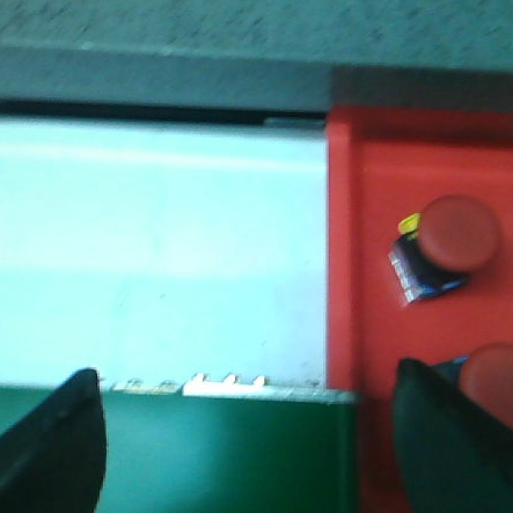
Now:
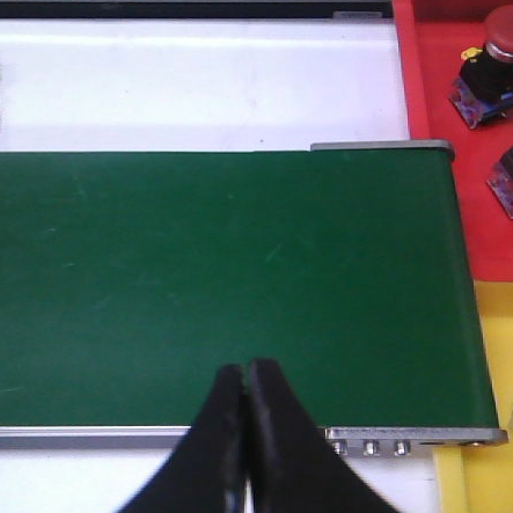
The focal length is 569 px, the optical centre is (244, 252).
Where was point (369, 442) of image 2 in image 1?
out of view
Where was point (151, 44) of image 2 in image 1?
[43, 157]
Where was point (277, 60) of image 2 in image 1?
[191, 186]
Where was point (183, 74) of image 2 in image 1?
[78, 201]
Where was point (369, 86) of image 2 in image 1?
[296, 228]
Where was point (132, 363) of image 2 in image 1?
out of view
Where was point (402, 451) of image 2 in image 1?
out of view
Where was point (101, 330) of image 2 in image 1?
out of view
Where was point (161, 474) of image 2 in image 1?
on the gripper
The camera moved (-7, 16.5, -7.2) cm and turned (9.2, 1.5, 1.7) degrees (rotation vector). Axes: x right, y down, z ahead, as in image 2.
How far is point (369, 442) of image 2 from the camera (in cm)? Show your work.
Match in image 1: out of view, so can't triangulate
Estimated depth ≈ 25.8 cm
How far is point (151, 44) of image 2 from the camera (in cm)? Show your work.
Match in image 1: (43, 157)
Lens distortion: small
Corrected for the turn = (43, 157) rotated by (-9.2, -1.5, -1.7) degrees = (27, 255)
Shift in y = 255 - 44 = 211 px
Pixels from centre = 255 - 252 = 3 px
Depth = (focal length × move down - pixels from centre × move ahead) / shift = (569 × 16.5 - 3 × (-7.2)) / 211 = (9388.5 - (-21.6)) / 211 = 9410.1 / 211 = 44.6 cm
